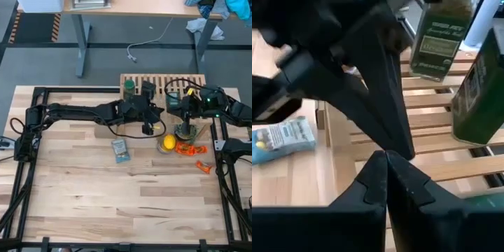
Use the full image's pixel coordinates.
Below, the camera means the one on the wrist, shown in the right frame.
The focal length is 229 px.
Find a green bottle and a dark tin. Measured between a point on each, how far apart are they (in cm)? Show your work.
Green bottle: at (442, 31), depth ≈ 22.9 cm
Dark tin: at (493, 83), depth ≈ 16.7 cm
Gap across the image ≈ 6.6 cm
Depth gap = 22.9 − 16.7 = 6.2 cm
Distance = √(gap across the image² + depth gap²) = √(6.6² + 6.2²) = 9.1 cm
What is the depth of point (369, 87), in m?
0.13
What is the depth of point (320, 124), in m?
0.40
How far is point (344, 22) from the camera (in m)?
0.12
